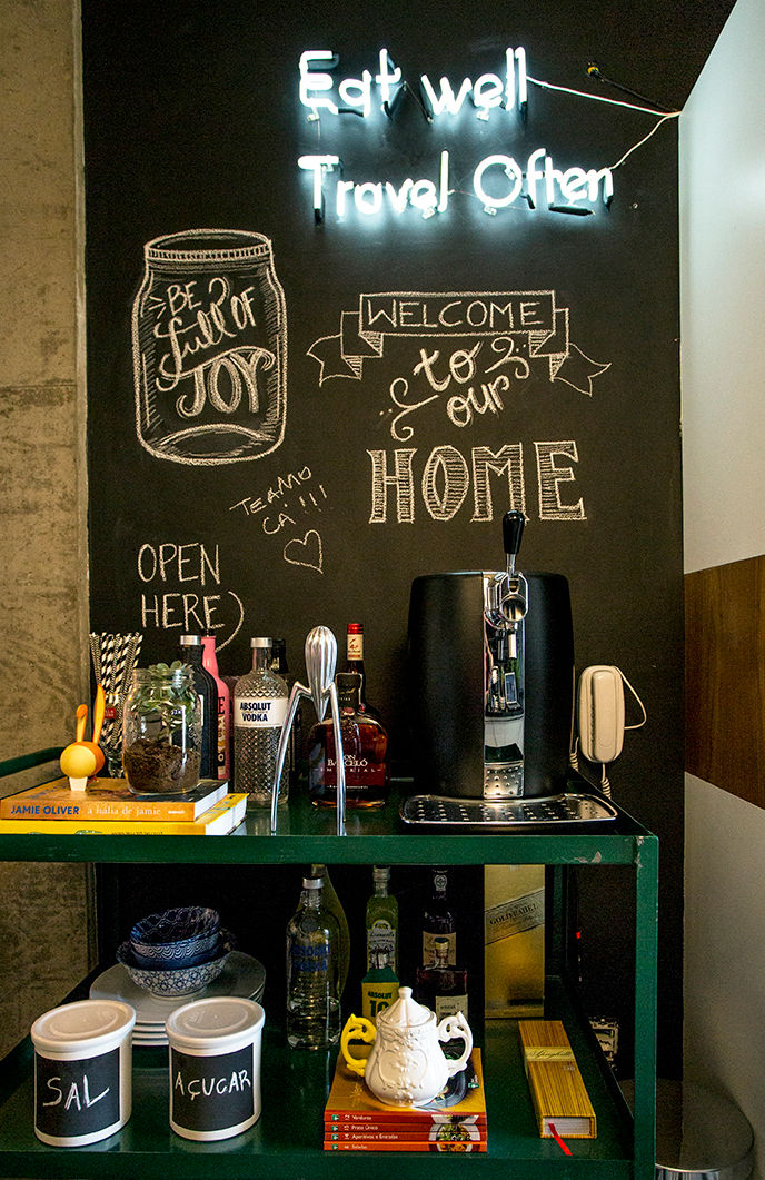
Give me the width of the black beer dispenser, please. I'd put it at 0.25 metres.
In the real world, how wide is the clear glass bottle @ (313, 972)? roughly 0.08 metres
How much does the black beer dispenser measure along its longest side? Approximately 0.43 metres.
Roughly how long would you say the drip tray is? I'd say 0.31 metres.
